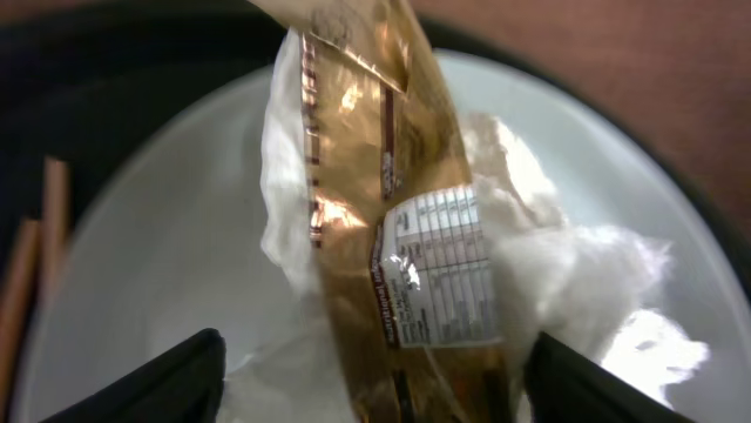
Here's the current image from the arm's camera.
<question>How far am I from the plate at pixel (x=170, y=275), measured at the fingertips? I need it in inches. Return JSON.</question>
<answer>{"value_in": 2.7}</answer>
